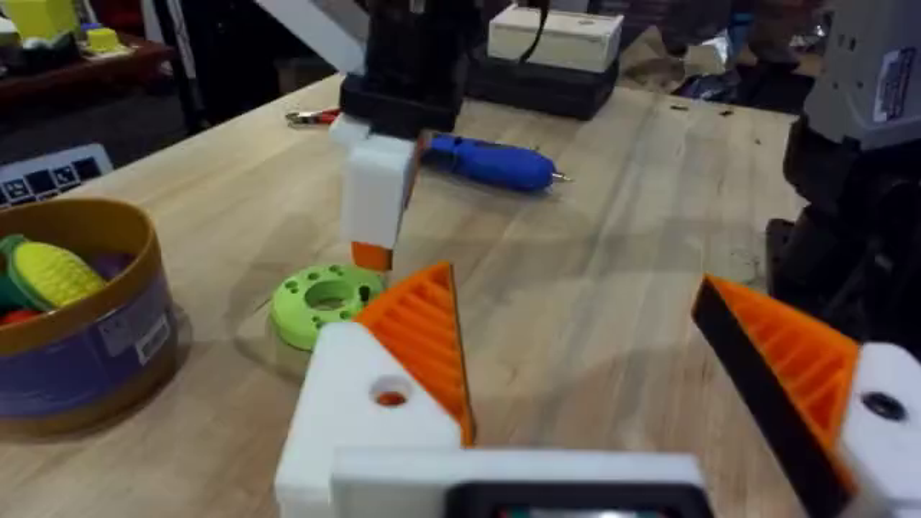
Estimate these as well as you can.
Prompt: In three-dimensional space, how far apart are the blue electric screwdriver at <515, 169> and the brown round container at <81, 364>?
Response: Around 426 millimetres.

